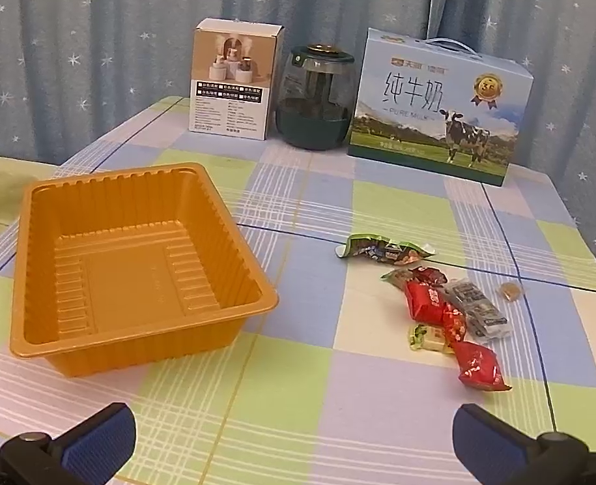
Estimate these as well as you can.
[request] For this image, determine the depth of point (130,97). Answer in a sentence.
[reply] The estimated depth of point (130,97) from the camera is 1.060 m.
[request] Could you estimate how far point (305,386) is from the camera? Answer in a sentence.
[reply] Relative to the camera, point (305,386) sits at a depth of 0.400 m.
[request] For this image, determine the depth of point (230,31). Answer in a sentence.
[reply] The estimated depth of point (230,31) from the camera is 0.725 m.
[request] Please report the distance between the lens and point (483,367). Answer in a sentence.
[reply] The camera is separated from point (483,367) by 0.397 m.
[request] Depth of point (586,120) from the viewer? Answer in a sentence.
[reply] Judging by eye, point (586,120) is 0.891 m from the camera.
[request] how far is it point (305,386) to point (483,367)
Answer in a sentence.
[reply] The vector from point (305,386) to point (483,367) has a length of 0.159 m.
